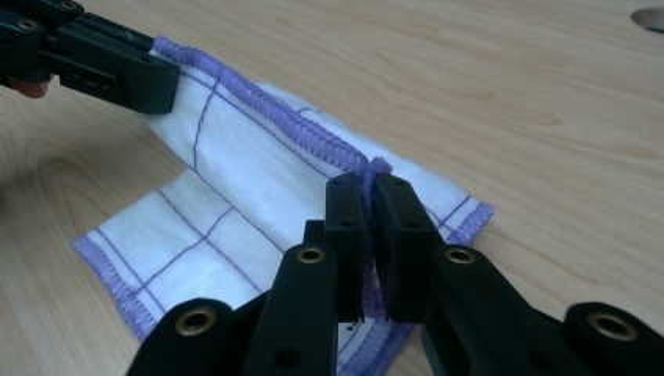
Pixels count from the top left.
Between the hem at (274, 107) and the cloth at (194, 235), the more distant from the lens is the cloth.
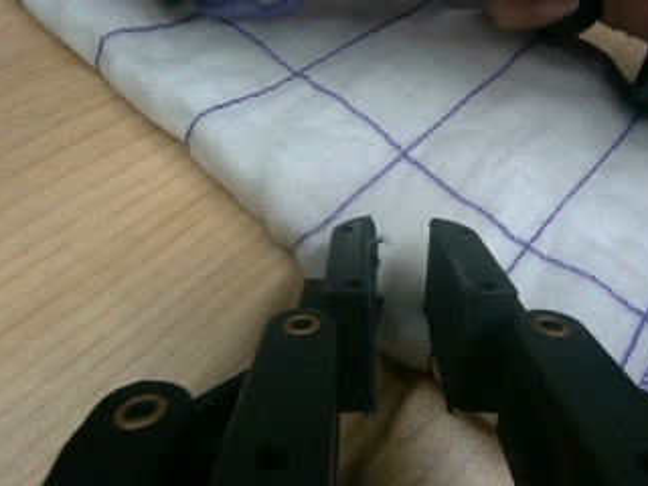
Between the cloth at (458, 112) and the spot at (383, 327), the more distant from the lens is the cloth at (458, 112).
